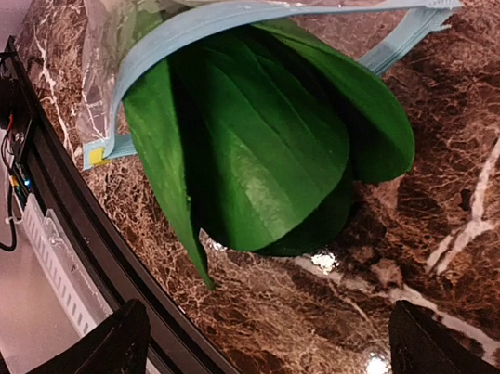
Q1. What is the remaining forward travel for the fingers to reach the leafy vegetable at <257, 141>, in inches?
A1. 0.5 in

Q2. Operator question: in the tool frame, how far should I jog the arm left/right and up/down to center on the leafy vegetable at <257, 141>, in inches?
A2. left: 0.1 in, then up: 2.2 in

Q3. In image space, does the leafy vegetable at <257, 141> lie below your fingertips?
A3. no

